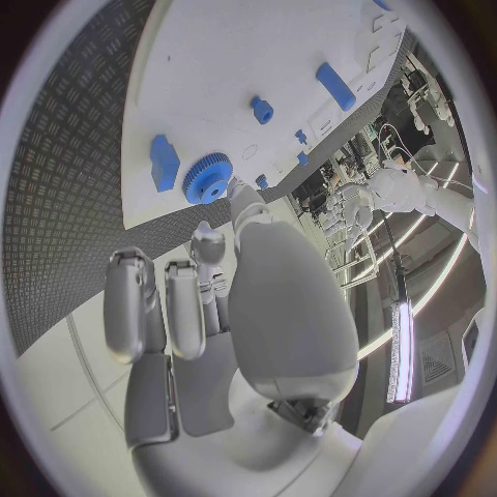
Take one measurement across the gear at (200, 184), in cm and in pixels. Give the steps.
Physical size ≈ 5.7 cm
Edge pixels: (184, 196), (230, 163)
Size in the image = √((230 - 184)² + (196 - 163)²) = 57 px
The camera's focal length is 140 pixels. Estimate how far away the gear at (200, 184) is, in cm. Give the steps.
Depth = focal length × physical size / size in the image = 140 × 5.7 / 57 = 14.0 cm
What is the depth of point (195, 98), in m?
0.067
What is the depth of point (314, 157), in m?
0.398
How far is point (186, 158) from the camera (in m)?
0.109
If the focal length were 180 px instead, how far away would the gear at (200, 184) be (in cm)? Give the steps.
Depth = focal length × physical size / size in the image = 180 × 5.7 / 57 = 18.0 cm
